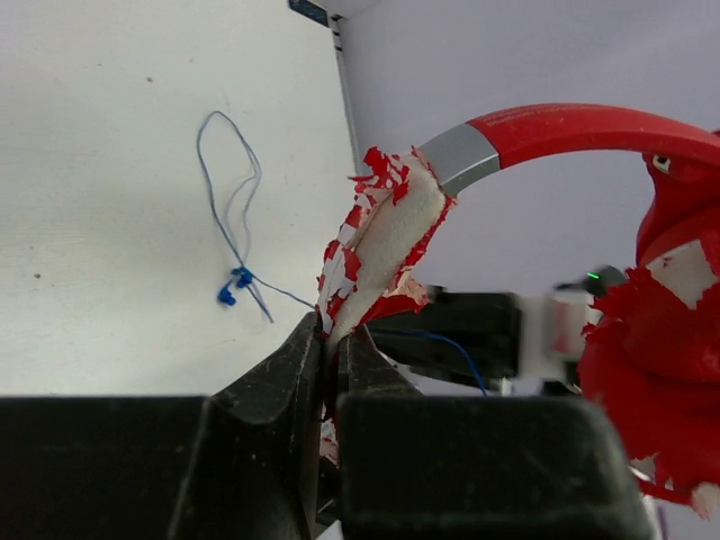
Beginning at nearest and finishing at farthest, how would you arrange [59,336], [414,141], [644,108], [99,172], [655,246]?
[655,246], [59,336], [99,172], [644,108], [414,141]

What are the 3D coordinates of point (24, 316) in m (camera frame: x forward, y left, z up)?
(0.385, 0.289, -0.037)

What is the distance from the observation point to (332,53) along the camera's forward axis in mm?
763

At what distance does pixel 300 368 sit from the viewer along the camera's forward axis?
9.5 centimetres

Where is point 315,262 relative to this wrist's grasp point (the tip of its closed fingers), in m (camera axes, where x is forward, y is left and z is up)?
(0.536, 0.050, 0.035)

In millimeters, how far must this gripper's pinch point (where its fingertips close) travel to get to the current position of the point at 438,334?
187

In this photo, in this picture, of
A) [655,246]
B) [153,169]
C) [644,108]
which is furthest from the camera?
[644,108]

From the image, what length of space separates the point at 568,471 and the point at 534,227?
29.73 inches

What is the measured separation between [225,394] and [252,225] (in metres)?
0.53

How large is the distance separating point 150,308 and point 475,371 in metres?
0.35

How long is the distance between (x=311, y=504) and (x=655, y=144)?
11.7 centimetres

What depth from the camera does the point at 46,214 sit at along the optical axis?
1.331ft

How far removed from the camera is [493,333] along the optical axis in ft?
0.99

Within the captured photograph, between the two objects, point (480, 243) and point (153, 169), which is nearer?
point (153, 169)

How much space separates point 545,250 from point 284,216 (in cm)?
42.4

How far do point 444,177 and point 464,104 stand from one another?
737mm

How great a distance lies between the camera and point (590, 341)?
6.81 inches

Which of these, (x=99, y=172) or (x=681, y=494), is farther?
(x=99, y=172)

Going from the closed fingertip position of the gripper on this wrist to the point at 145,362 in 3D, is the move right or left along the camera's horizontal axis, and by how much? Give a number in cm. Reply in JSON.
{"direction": "left", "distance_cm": 21.3}

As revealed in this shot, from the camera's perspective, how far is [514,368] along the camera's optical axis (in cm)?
29.4

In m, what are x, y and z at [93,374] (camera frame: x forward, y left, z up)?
(0.425, 0.250, -0.097)

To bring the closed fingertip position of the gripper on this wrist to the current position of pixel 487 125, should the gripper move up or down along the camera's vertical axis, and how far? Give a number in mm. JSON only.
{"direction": "up", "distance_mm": 52}

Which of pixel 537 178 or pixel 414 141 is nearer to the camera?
pixel 537 178

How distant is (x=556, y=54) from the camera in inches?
26.40

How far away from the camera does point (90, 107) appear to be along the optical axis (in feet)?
1.46

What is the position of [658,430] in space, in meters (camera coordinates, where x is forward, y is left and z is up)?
(0.152, -0.107, -0.054)

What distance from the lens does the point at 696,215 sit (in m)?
0.12
